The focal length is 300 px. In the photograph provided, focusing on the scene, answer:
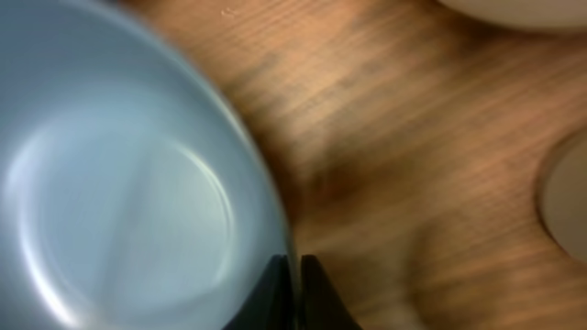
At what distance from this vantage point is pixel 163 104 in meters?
0.131

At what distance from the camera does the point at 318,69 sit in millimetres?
129

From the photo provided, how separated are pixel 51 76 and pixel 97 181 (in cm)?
5.0

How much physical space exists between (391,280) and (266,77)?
0.105 metres

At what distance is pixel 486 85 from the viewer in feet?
0.394

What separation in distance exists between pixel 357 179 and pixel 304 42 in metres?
0.064

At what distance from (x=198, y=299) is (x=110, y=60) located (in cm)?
11.5

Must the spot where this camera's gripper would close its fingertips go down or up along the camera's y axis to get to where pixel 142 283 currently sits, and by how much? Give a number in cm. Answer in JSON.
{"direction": "down", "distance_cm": 2.2}

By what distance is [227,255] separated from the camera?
134 millimetres

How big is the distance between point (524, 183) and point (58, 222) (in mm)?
210

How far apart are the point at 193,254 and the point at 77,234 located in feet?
0.194

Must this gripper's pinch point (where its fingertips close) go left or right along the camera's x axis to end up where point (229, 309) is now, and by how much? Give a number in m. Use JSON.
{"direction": "left", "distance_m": 0.027}

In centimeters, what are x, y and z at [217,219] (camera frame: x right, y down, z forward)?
(-3.3, 2.5, 13.3)

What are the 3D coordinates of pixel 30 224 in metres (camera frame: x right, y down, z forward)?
(-0.126, 0.029, 0.143)

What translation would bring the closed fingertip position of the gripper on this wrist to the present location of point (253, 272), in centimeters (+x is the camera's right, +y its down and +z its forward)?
(-1.6, 1.3, 3.6)

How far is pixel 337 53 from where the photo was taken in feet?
0.418

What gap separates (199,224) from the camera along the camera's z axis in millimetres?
135

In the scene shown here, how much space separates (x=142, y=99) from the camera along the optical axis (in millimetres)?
131

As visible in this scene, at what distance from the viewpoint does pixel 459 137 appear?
123 millimetres

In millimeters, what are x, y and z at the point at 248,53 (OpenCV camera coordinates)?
(-19, -49, 132)

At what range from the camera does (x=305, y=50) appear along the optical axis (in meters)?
0.129

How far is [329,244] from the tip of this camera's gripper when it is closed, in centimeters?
4.2
